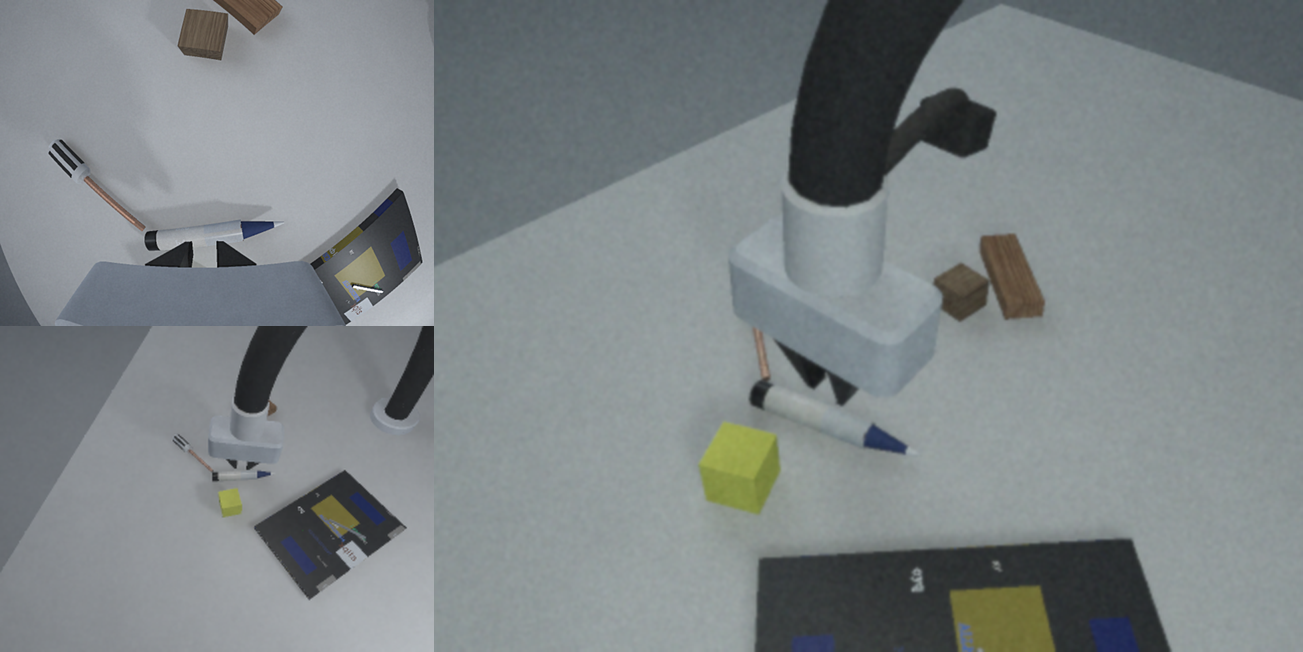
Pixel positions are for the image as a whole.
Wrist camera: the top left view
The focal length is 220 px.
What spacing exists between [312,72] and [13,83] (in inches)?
12.19

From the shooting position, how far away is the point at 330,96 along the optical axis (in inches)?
6.05

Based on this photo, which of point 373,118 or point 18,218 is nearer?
point 373,118

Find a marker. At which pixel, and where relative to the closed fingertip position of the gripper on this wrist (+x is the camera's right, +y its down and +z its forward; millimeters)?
[206,234], offset (1, -6, 16)

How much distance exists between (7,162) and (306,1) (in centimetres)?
36.4

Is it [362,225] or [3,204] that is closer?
[362,225]

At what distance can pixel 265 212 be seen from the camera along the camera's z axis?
178mm

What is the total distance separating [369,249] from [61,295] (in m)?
0.407

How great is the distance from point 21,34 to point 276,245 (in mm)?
362

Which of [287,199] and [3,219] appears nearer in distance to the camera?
[287,199]

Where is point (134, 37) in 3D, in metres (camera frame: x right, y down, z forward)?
(-0.068, -0.103, 0.150)

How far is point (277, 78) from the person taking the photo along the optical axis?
15.4cm

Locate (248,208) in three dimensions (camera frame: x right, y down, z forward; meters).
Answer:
(0.026, 0.037, 0.177)

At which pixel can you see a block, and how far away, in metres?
(203, 34), 0.127 metres

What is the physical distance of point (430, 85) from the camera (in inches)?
5.55

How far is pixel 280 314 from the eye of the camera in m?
0.062

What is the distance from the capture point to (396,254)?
173mm

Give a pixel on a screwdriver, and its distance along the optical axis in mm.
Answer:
(82, 175), 162 mm

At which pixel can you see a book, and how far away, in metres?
(371, 258), 0.174 metres

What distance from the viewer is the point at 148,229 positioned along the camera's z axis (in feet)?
0.613

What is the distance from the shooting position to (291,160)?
167 mm
